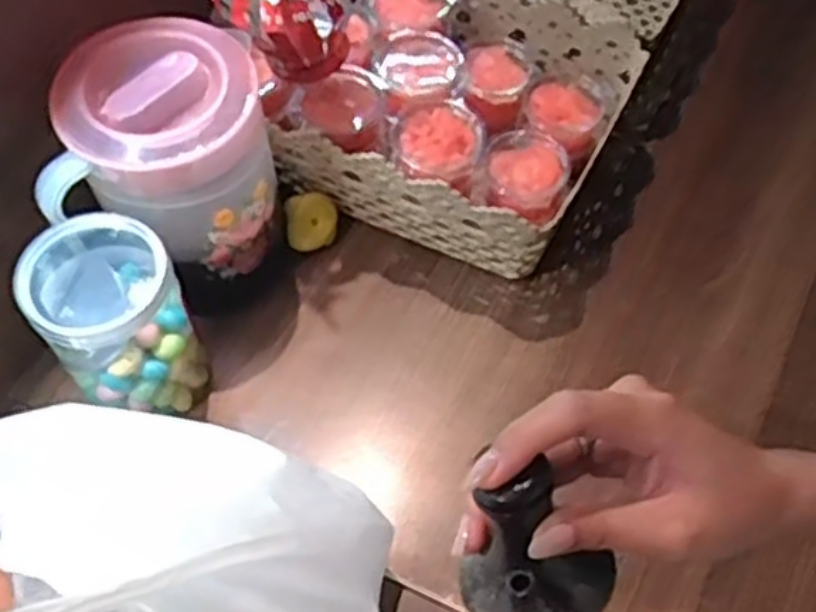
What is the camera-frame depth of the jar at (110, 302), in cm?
55.6
